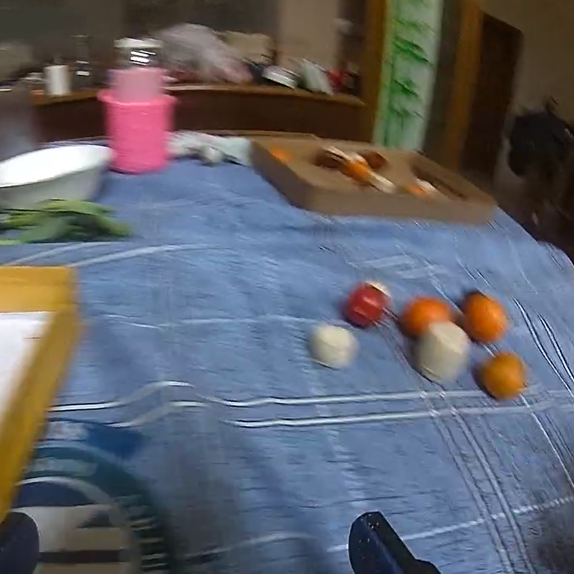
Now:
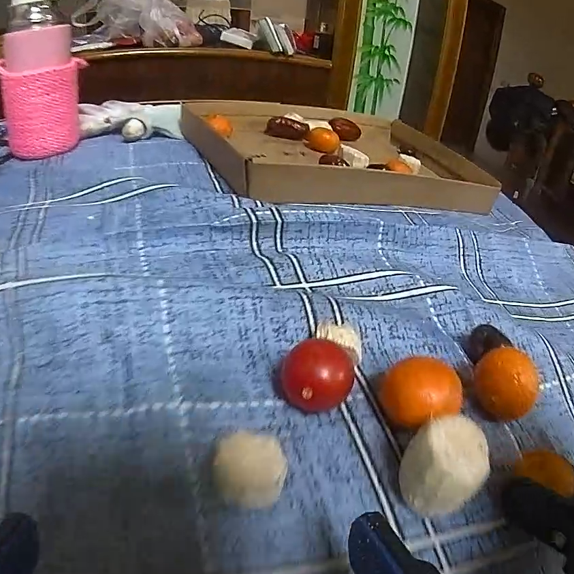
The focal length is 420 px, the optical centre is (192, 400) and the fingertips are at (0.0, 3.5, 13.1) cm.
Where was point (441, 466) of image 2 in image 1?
[440, 343]
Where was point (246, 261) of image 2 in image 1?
[314, 248]
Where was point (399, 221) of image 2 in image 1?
[415, 228]
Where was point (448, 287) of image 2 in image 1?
[448, 270]
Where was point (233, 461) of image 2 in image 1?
[325, 335]
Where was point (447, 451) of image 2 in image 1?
[443, 336]
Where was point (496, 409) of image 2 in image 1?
[479, 335]
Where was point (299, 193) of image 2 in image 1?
[342, 208]
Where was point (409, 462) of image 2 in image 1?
[421, 347]
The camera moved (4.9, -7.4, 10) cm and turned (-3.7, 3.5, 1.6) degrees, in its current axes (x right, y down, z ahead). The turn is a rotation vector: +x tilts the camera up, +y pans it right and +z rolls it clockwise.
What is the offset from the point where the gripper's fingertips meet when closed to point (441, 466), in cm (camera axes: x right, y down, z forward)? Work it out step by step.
Match in image 1: (440, 343)
Lens distortion: too large to triangulate
Estimated depth: about 12.0 cm
Right of the camera: about 8.2 cm
Down from the camera: about 2.2 cm
Offset = (right, down, depth) - fingertips = (8.2, 2.2, 12.0) - (0.0, 3.5, 13.1) = (8.2, -1.3, -1.1) cm
Would the fingertips close on that exact spot? no
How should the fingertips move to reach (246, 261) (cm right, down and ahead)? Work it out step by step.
Match in image 1: (314, 248)
Lens distortion: too large to triangulate
Estimated depth: about 22.8 cm
Right of the camera: about 3.1 cm
Down from the camera: about -7.9 cm
Offset = (right, down, depth) - fingertips = (3.1, -7.9, 22.8) - (0.0, 3.5, 13.1) = (3.1, -11.4, 9.7) cm
Would the fingertips close on that exact spot? no
